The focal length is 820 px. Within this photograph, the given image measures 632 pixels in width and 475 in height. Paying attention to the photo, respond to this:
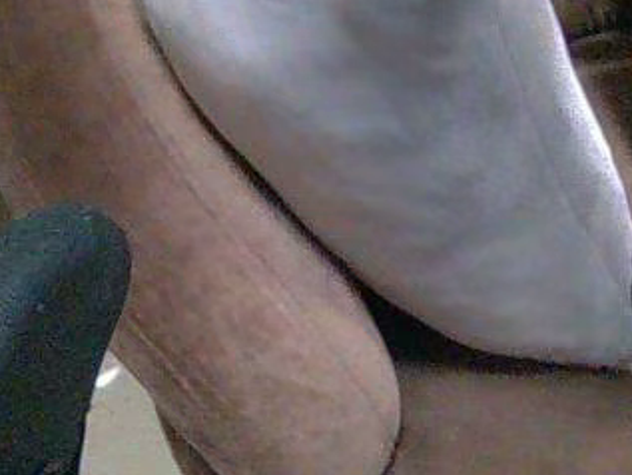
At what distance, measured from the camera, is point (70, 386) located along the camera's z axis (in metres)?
0.08

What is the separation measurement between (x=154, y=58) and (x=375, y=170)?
0.14 meters

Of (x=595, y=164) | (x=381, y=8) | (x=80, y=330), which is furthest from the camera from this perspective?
(x=595, y=164)

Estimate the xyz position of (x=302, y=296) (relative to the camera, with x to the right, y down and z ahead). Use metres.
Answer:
(-0.007, 0.030, 0.420)

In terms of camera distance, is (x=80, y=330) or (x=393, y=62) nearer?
(x=80, y=330)

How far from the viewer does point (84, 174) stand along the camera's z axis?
1.322ft

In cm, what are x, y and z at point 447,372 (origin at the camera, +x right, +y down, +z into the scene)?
(8.8, 8.9, 55.1)

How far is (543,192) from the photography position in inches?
16.76

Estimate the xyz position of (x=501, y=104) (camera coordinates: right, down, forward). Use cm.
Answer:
(8.9, -6.4, 38.9)

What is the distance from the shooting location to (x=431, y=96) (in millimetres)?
380

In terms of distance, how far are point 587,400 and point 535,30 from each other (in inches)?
9.59

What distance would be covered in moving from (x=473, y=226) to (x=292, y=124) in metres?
0.11

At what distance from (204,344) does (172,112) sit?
0.403ft

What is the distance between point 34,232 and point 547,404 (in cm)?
47.5

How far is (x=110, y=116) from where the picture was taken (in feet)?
1.36

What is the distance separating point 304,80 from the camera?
38.5 centimetres

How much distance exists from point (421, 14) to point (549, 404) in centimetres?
27.7

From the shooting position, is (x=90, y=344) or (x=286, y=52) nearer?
(x=90, y=344)

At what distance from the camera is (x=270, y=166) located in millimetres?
428

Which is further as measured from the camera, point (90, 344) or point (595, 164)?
point (595, 164)

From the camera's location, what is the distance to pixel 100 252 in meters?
0.09

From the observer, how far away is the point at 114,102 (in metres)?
0.42

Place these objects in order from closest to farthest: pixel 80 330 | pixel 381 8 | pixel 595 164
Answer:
1. pixel 80 330
2. pixel 381 8
3. pixel 595 164
